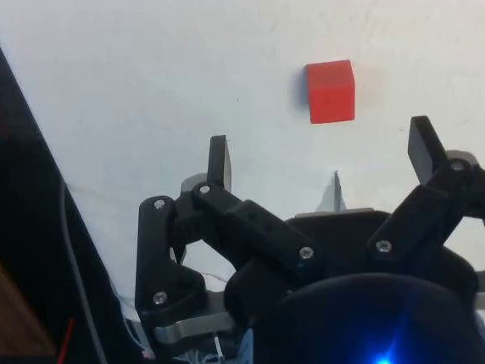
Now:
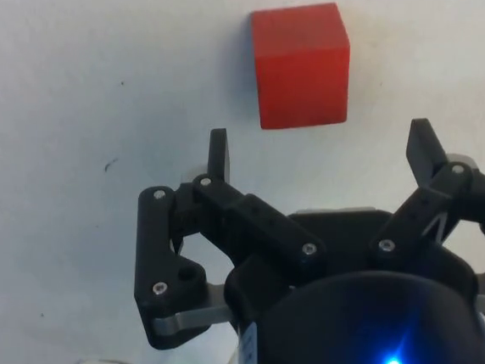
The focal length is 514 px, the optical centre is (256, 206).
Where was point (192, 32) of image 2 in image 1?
[275, 74]
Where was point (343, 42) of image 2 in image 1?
[351, 82]
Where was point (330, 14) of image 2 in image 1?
[346, 67]
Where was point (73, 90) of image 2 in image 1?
[210, 103]
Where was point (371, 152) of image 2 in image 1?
[371, 137]
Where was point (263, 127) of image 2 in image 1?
[312, 123]
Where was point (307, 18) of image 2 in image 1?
[334, 68]
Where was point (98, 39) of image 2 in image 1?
[227, 78]
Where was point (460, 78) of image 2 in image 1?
[419, 96]
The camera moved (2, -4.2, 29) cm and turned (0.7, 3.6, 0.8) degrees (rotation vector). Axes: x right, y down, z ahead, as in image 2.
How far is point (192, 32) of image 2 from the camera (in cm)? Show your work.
Match in image 1: (275, 74)
Lens distortion: small
Corrected for the turn = (275, 74) rotated by (-0.7, -3.6, -0.8) degrees = (241, 81)
Disparity in x = 241 - 192 = 49 px
Pixels from centre = 241 - 256 = -15 px
Depth = (focal length * move right - pixels from centre * move ahead) / disparity = (514 * 2 - (-15) * 29) / 49 = (1028 - (-435)) / 49 = 1463 / 49 = 29.9 cm
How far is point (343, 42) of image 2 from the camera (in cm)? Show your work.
Match in image 1: (351, 82)
Lens distortion: small
Corrected for the turn = (351, 82) rotated by (-0.7, -3.6, -0.8) degrees = (316, 89)
Disparity in y = 89 - 42 = 47 px
Pixels from centre = 89 - 206 = -117 px
Depth = (focal length * move down - pixels from centre * move ahead) / disparity = (514 * (-4.2) - (-117) * 29) / 47 = (-2158.8 - (-3393)) / 47 = 1234.2 / 47 = 26.3 cm
